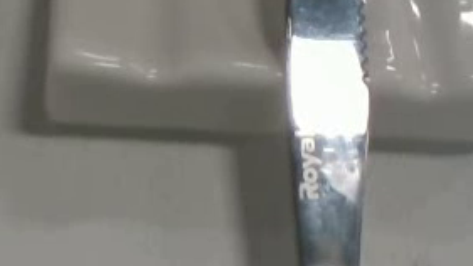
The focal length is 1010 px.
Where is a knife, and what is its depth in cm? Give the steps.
Location: (327, 98)
Opposite edges: (294, 141), (368, 138)
Apparent size = sqrt((368 - 294)^2 + (141 - 138)^2) = 74 px
Physical size: about 1.6 cm
Depth = focal length * physical size / apparent size = 1010 * 1.6 / 74 = 21.8 cm
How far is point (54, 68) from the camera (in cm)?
21.0
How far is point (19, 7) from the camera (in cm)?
23.6
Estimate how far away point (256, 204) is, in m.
0.223
